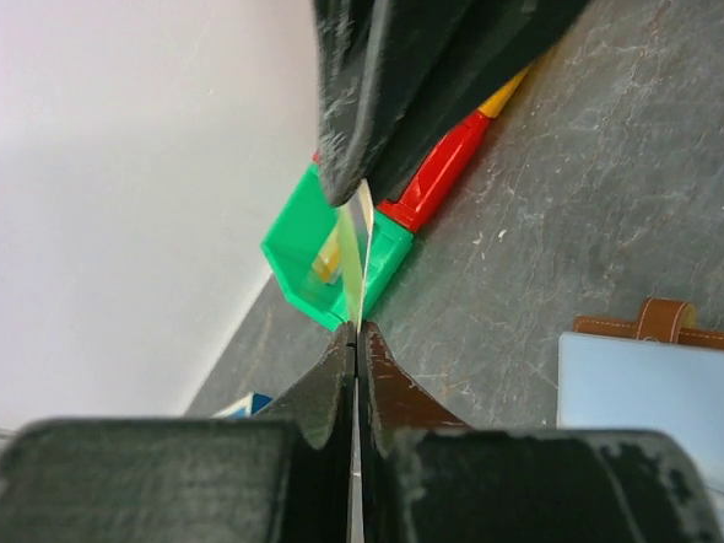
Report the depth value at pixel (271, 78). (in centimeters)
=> around 64.4 cm
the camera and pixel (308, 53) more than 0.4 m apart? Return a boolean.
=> true
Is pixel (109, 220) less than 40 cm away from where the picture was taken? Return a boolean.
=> false
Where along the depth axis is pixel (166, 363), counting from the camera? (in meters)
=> around 0.767 m
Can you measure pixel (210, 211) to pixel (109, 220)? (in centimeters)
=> around 13.2 cm
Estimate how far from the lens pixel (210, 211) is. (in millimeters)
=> around 691 mm
